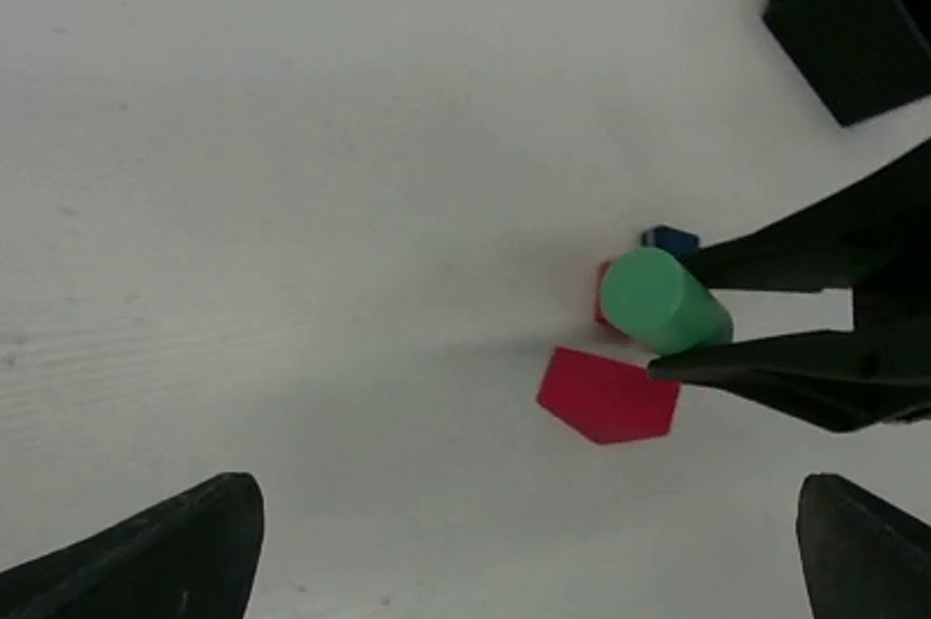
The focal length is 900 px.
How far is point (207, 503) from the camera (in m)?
0.129
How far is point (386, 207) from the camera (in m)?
0.352
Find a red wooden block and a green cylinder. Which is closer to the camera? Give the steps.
Red wooden block: pixel (604, 397), depth ~ 39.2 cm
Green cylinder: pixel (659, 306), depth ~ 28.4 cm
Compare the depths: 28.4 < 39.2
Answer: green cylinder
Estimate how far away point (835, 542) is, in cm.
13.2
